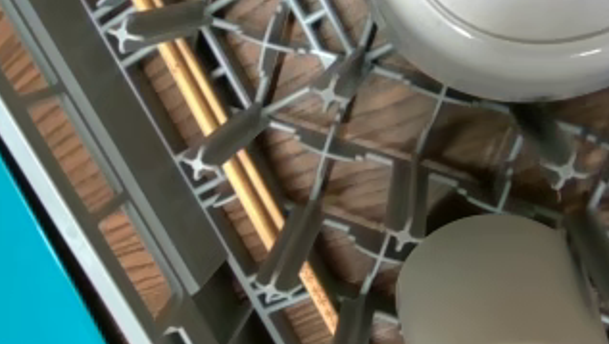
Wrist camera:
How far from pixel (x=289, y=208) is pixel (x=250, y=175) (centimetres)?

About 3 centimetres.

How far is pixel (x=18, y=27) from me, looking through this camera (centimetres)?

About 24 centimetres.

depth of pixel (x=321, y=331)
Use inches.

About 13 inches.

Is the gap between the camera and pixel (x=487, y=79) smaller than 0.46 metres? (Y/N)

Y.

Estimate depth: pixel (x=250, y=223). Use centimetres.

About 31 centimetres.

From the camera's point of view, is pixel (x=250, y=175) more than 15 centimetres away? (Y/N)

Y.

